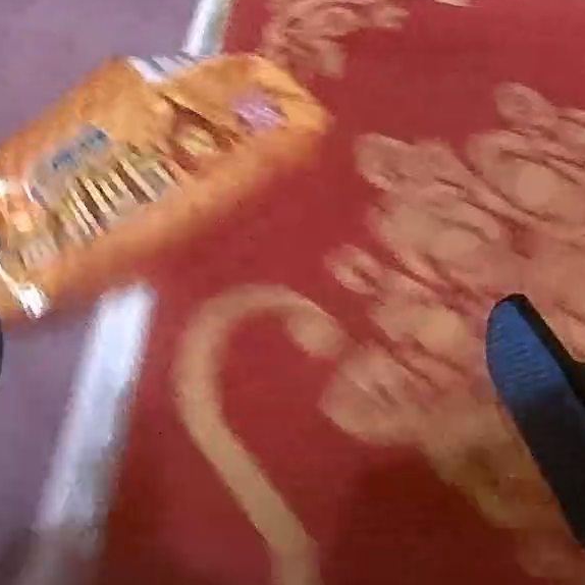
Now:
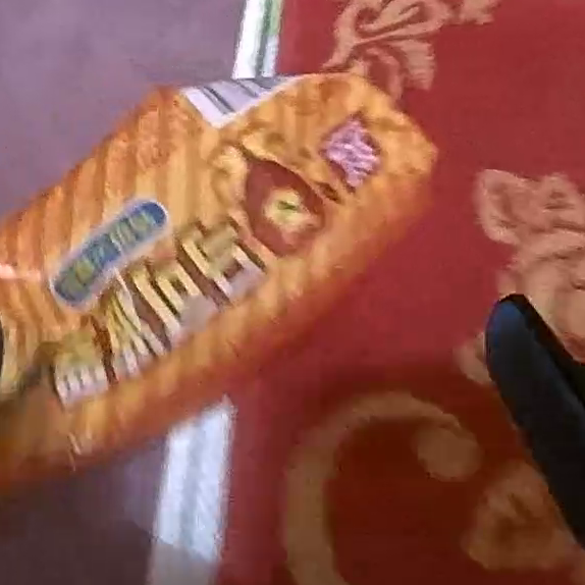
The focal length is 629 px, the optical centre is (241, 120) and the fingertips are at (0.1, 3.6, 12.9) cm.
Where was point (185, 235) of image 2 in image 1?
[123, 154]
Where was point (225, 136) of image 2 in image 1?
[158, 90]
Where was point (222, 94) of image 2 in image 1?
[159, 63]
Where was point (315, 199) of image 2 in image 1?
[223, 139]
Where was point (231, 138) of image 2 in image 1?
[162, 92]
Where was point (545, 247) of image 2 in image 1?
[418, 193]
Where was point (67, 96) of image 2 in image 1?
[52, 79]
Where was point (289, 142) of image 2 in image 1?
[207, 99]
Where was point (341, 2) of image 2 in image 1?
[272, 12]
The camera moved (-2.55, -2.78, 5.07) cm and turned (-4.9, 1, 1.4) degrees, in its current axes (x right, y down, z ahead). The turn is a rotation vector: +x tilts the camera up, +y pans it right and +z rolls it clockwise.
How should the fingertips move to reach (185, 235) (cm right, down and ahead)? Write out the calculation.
Match in image 1: (123, 154)
Lens distortion: small
Without the rotation = (123, 154) rotated by (4.9, -1, -1.4) degrees = (112, 103)
Parallax in y = 103 − 235 = -132 px
Pixels from centre = 103 − 120 = -17 px
Depth = (focal length × move down − pixels from centre × move ahead) / parallax = (629 × (-2.78) − (-17) × 5.07) / (-132) = (-1748.62 − (-86.19)) / (-132) = -1662.43 / (-132) = 12.6 cm
Right of the camera = (x − centre x) × depth / focal length = (185 − 241) × 12.6 / 629 = -1.1 cm
Down from the camera = (y − centre y) × depth / focal length = (235 − 120) × 12.6 / 629 = 2.3 cm
Offset = (right, down, depth) − fingertips = (-1.1, 2.3, 12.6) − (0.1, 3.6, 12.9) = (-1.2, -1.3, -0.3) cm
Between the fingers? maybe
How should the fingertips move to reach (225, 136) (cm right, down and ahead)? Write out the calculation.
Match in image 1: (158, 90)
Lens distortion: small
Without the rotation = (158, 90) rotated by (4.9, -1, -1.4) degrees = (145, 38)
Parallax in y = 38 − 136 = -98 px
Pixels from centre = 38 − 120 = -82 px
Depth = (focal length × move down − pixels from centre × move ahead) / parallax = (629 × (-2.78) − (-82) × 5.07) / (-98) = (-1748.62 − (-415.74)) / (-98) = -1332.88 / (-98) = 13.6 cm
Right of the camera = (x − centre x) × depth / focal length = (225 − 241) × 13.6 / 629 = -0.3 cm
Down from the camera = (y − centre y) × depth / focal length = (136 − 120) × 13.6 / 629 = 0.3 cm
Offset = (right, down, depth) − fingertips = (-0.3, 0.3, 13.6) − (0.1, 3.6, 12.9) = (-0.4, -3.3, 0.7) cm
Between the fingers? no
